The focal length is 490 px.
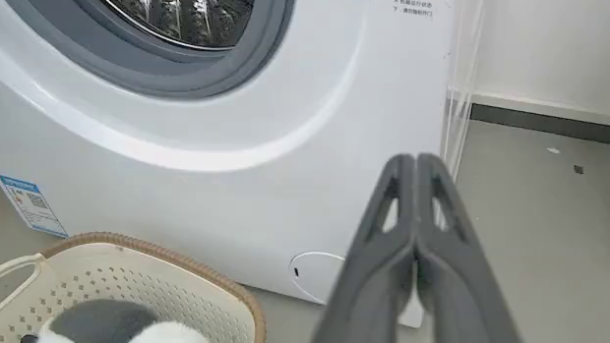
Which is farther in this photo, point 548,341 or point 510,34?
point 510,34

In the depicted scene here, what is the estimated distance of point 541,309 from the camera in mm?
633

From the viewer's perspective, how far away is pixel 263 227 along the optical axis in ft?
1.92

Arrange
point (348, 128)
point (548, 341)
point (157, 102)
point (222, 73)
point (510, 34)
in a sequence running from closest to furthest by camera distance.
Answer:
point (348, 128)
point (222, 73)
point (157, 102)
point (548, 341)
point (510, 34)

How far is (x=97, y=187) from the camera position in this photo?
663mm

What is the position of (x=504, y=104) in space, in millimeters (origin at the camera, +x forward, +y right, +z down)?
(909, 395, -134)

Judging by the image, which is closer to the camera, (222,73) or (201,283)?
(222,73)

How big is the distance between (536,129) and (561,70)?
0.15 m

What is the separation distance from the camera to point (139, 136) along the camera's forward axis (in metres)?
0.59

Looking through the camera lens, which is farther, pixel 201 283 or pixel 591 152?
pixel 591 152

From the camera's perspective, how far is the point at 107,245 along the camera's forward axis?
0.62 m

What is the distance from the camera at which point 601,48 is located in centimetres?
75.4

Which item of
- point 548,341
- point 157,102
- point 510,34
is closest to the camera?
point 157,102

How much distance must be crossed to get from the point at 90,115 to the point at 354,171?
12.85 inches

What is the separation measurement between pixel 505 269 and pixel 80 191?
0.59 meters

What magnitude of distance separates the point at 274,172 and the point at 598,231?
549 millimetres

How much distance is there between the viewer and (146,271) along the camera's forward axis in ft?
2.05

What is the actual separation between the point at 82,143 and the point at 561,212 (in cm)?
70.0

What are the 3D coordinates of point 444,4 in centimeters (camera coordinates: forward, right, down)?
(32.6, 9.7, -11.9)

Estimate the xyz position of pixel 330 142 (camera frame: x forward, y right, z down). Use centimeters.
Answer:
(45.4, 2.4, -2.7)

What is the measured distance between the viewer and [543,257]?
27.31 inches

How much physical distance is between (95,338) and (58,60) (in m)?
0.29

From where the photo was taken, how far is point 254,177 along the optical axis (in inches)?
20.82
